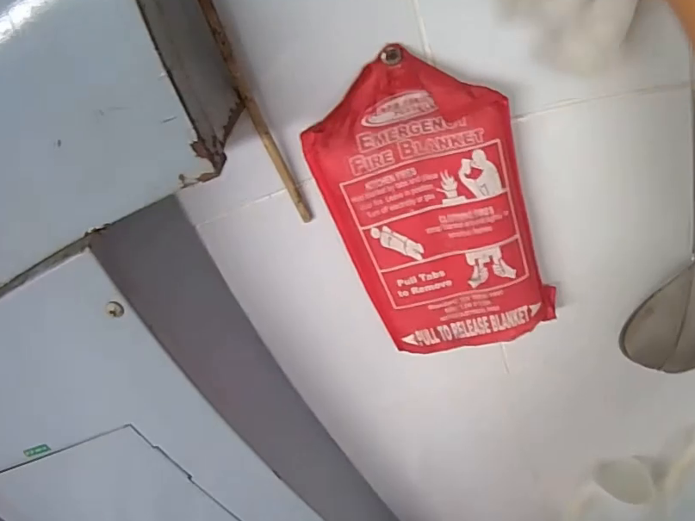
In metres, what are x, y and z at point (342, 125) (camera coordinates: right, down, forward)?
(-0.008, -0.100, 0.392)

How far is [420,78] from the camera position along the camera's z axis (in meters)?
0.37

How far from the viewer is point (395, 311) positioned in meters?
0.48

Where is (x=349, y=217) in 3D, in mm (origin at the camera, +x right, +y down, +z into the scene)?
(1, -34, 428)

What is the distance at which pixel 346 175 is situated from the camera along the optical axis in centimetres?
40.4

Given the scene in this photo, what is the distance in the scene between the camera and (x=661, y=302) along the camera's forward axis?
0.47 meters

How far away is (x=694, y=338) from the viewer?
488mm

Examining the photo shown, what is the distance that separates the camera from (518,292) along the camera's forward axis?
45.3 cm

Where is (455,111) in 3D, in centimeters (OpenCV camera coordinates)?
(7.2, -10.7, 36.4)

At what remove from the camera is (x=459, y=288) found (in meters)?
0.46

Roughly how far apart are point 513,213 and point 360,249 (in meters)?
0.13

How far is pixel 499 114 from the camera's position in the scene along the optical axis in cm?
37.3

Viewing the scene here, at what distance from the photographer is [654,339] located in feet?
1.64
